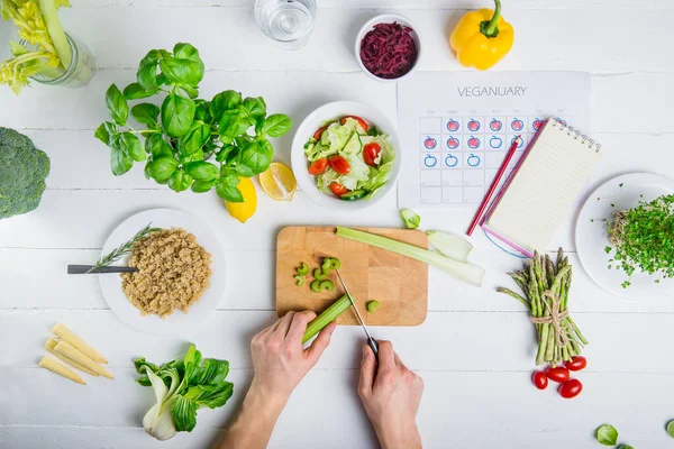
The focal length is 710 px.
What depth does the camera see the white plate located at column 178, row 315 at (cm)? Maybe 108.8 centimeters.
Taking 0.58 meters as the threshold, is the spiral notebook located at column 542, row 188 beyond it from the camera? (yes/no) Yes
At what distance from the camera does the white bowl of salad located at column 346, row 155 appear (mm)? 1051 millimeters.
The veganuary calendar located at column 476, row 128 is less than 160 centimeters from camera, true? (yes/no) Yes
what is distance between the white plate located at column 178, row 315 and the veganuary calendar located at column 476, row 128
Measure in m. The distance is about 0.541 meters.
